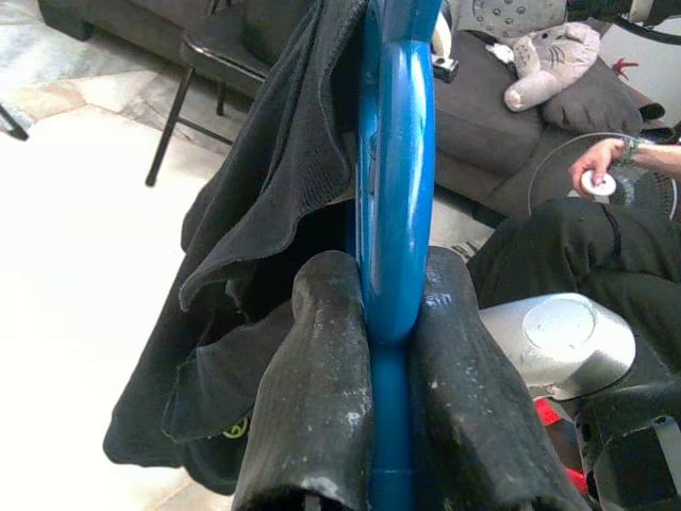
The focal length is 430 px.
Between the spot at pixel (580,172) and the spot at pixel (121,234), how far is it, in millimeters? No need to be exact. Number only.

927

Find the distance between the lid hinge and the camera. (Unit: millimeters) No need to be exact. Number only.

Lid hinge not found.

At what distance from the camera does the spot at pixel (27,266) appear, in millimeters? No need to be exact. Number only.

839

